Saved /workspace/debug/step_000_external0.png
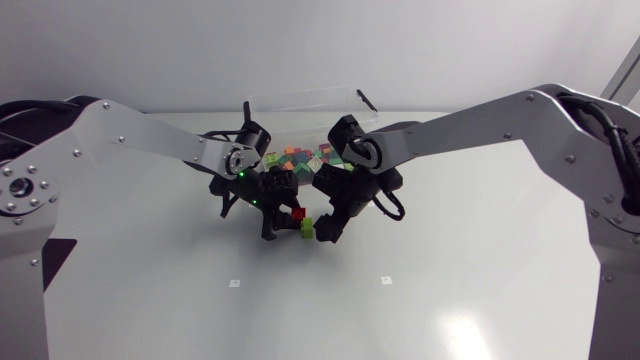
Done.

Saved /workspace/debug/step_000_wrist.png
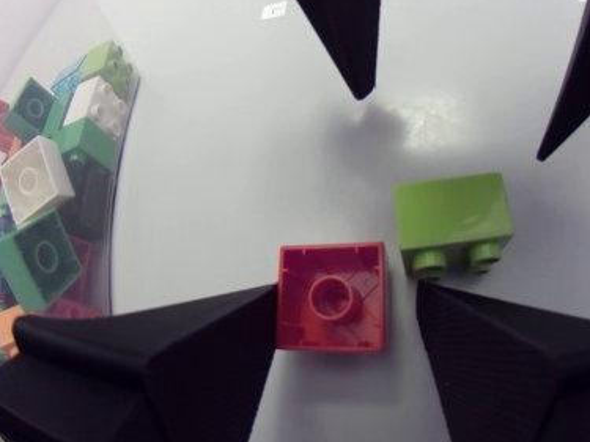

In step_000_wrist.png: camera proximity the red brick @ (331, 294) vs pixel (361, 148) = red brick @ (331, 294)
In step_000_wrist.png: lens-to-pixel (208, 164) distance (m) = 0.162
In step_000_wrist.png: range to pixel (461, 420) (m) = 0.066
